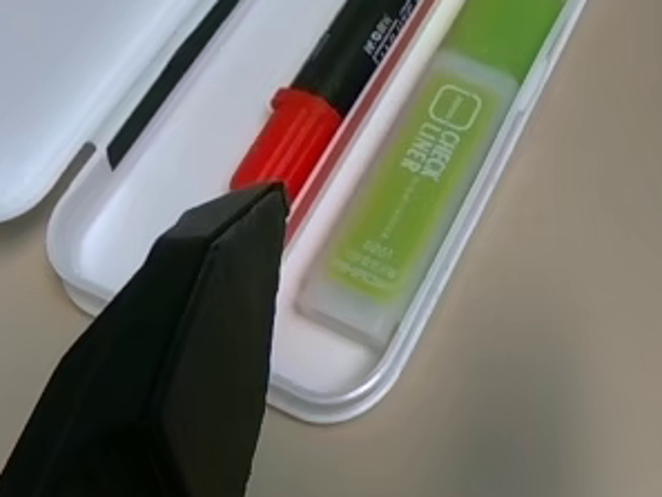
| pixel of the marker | x=359, y=47 |
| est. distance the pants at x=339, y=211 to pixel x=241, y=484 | not in frame |
